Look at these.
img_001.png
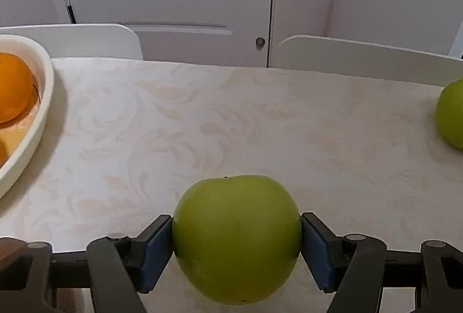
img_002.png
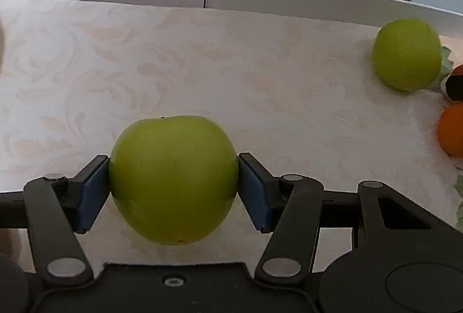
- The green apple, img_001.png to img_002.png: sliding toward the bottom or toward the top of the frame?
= toward the top
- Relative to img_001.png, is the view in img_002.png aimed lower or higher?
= lower
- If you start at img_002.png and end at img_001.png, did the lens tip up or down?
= up
